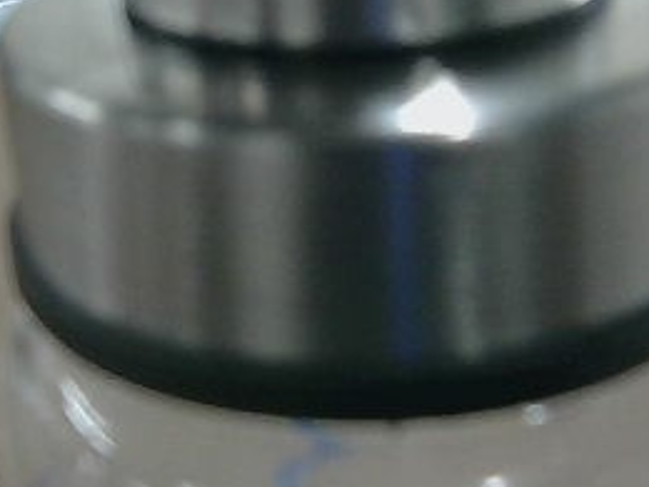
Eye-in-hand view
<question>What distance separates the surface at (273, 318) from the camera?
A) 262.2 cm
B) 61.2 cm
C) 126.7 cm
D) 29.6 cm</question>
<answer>D) 29.6 cm</answer>
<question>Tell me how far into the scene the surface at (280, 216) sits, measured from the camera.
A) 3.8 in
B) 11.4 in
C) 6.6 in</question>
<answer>B) 11.4 in</answer>
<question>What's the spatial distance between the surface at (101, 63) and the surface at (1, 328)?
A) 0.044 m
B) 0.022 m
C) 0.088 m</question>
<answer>C) 0.088 m</answer>
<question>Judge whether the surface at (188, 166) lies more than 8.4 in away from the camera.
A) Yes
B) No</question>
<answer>A) Yes</answer>
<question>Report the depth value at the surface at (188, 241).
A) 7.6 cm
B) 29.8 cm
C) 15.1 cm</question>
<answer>B) 29.8 cm</answer>
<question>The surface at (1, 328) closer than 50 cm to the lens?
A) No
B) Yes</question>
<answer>B) Yes</answer>
